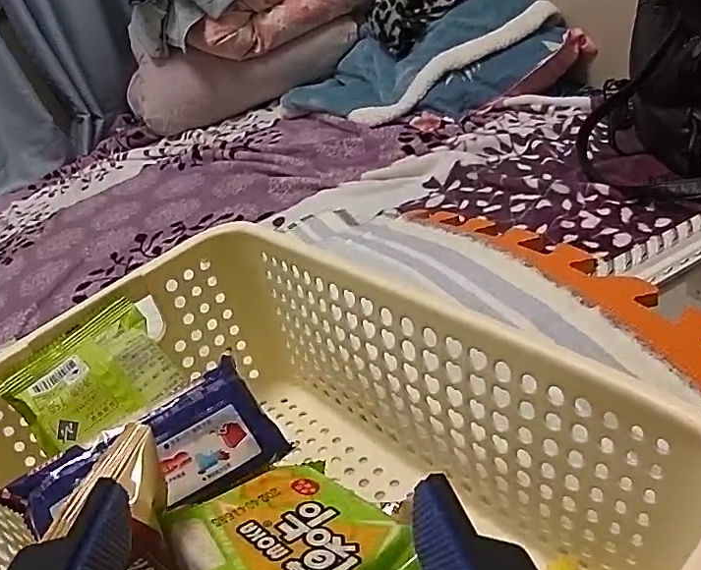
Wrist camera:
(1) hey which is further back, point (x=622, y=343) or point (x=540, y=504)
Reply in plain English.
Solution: Point (x=622, y=343).
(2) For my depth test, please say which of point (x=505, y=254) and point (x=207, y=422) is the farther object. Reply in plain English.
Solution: Point (x=505, y=254) is farther.
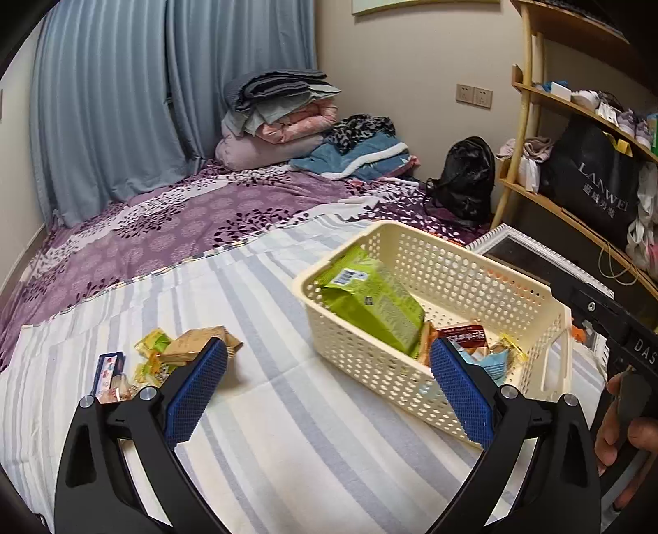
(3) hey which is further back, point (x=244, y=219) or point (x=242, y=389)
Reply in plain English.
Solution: Point (x=244, y=219).
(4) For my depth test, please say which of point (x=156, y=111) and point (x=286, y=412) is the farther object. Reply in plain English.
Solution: Point (x=156, y=111) is farther.
